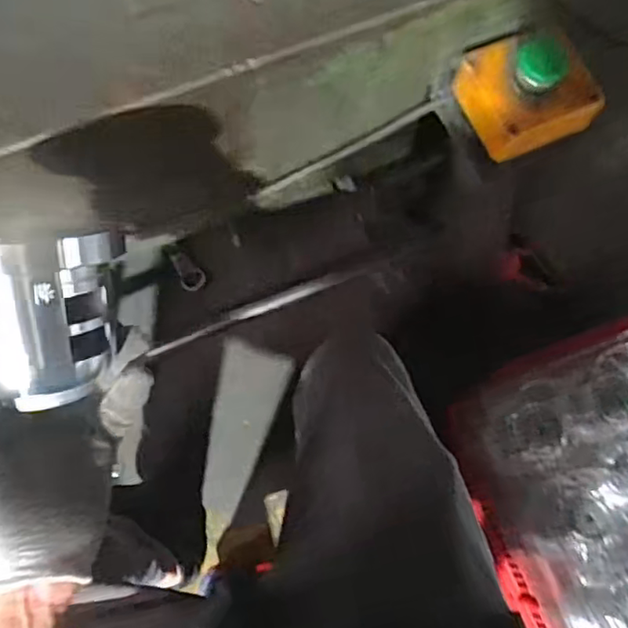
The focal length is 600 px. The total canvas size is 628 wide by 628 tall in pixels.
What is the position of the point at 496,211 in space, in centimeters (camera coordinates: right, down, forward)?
(25.0, -14.1, 82.5)

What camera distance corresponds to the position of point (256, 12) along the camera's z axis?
38.1 cm

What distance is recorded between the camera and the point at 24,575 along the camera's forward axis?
27.2 centimetres

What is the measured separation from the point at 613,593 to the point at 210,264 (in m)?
0.807

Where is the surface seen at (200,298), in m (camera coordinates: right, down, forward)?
(-0.214, -0.030, 1.139)

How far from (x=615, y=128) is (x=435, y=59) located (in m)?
0.961

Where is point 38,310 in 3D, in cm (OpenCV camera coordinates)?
(-13.0, -0.2, 28.6)

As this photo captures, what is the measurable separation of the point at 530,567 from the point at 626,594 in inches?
3.96

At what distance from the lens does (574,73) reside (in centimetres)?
40.9

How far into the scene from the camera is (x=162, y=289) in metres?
1.112

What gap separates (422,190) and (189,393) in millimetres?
543

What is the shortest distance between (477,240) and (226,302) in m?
0.508

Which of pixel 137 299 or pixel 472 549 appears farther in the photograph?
pixel 137 299

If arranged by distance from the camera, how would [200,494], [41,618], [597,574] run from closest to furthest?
[41,618], [597,574], [200,494]

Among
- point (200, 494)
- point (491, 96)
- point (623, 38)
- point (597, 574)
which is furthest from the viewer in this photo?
point (623, 38)

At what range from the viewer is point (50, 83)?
0.395 meters

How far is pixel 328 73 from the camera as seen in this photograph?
408 millimetres

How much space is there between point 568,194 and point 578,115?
106.2 cm

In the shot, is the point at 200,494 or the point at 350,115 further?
the point at 200,494

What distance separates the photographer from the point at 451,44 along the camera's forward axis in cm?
43.6

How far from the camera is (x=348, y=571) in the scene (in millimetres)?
427

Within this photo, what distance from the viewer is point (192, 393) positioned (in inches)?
42.57

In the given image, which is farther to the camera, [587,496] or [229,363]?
[229,363]
